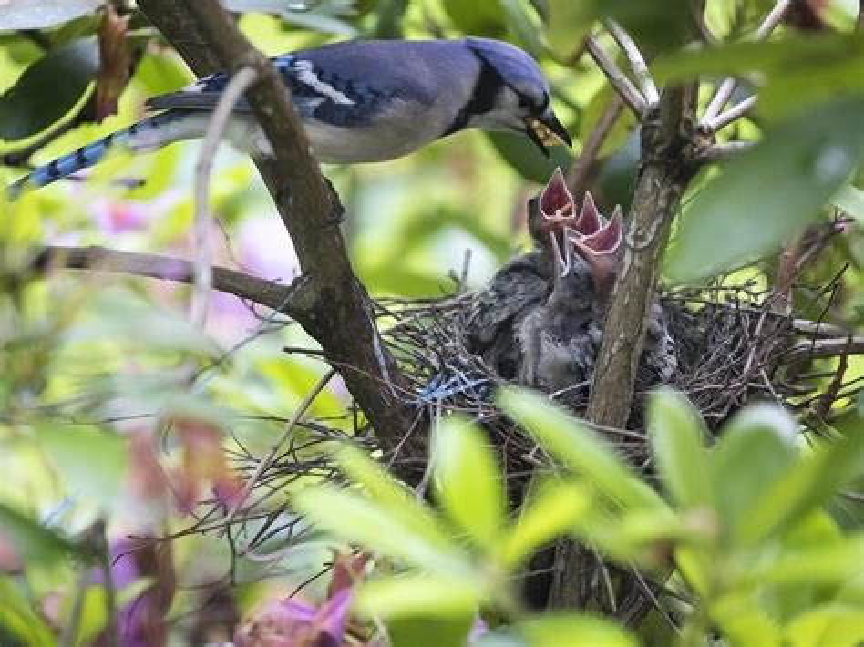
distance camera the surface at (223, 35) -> 75.9 centimeters
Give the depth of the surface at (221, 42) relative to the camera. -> 75.9 centimeters
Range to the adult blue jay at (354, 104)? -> 120.0 centimeters
